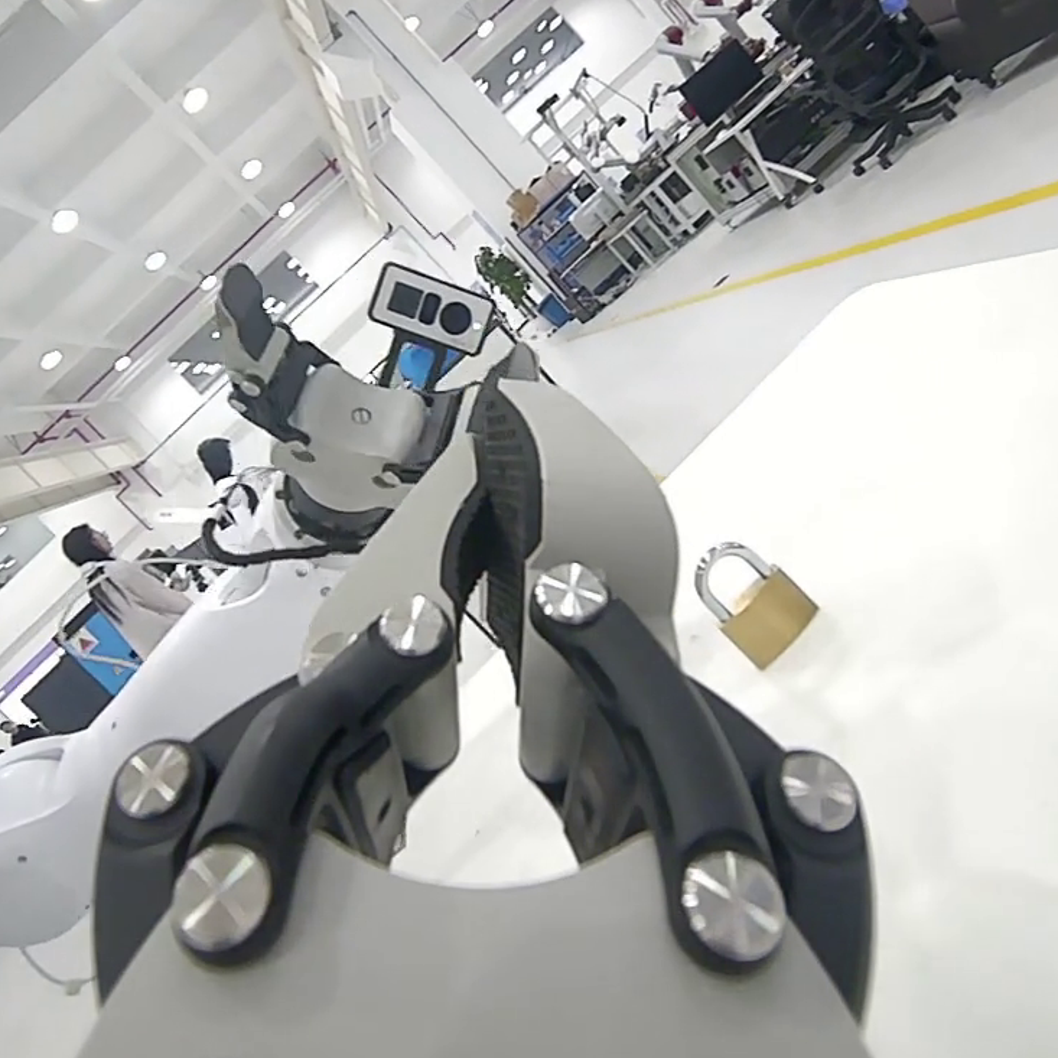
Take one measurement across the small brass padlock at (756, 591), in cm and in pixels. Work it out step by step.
Actual size ≈ 4.4 cm
Endpoints: (719, 627), (780, 568)
Apparent size = √((780 − 719)² + (627 − 568)²) = 85 px
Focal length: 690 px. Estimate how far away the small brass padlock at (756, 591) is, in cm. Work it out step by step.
Depth = focal length × actual size / apparent size = 690 × 4.4 / 85 = 35.7 cm
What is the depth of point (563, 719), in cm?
8.6
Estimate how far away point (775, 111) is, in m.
4.126
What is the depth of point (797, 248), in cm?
357.9
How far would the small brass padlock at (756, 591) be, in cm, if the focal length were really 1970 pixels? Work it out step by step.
Depth = focal length × actual size / apparent size = 1970 × 4.4 / 85 = 102.0 cm
